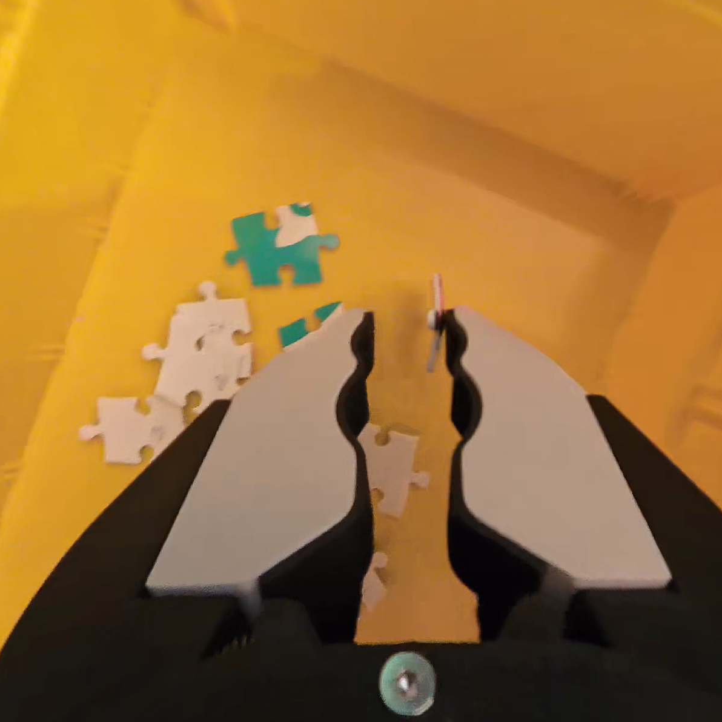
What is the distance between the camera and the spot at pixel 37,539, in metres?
0.199 m
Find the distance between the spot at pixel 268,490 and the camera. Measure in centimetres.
7.9 cm
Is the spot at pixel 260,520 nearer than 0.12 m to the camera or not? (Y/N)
Y
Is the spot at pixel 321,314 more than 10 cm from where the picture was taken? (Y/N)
Y
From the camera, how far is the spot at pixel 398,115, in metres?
0.165 m
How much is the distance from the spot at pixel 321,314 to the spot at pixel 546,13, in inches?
4.3 in
